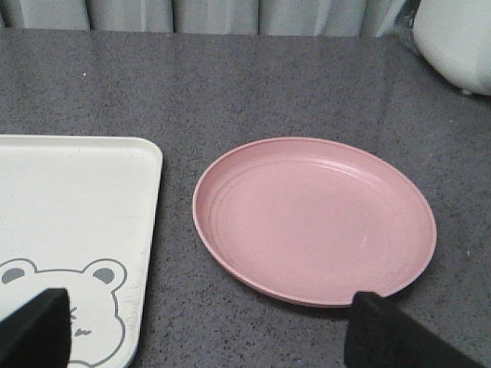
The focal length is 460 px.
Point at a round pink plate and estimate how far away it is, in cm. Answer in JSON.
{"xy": [316, 222], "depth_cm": 40.6}
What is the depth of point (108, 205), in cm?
42.0
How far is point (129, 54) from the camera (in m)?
0.656
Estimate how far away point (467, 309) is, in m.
0.352
